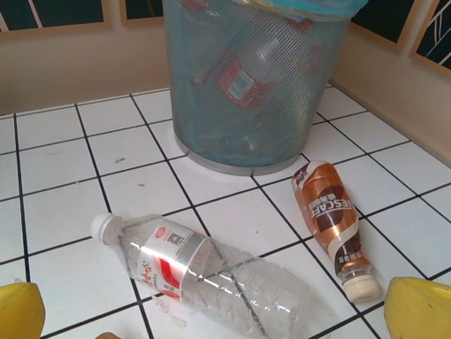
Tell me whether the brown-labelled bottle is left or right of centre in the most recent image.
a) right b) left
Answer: a) right
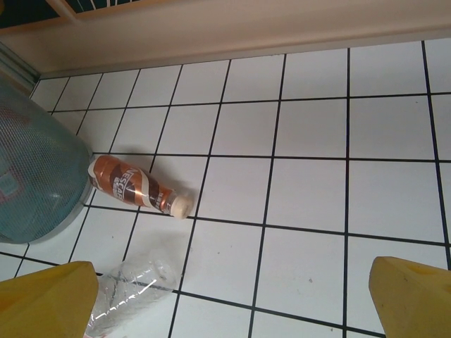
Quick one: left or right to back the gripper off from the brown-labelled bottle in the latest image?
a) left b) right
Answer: b) right
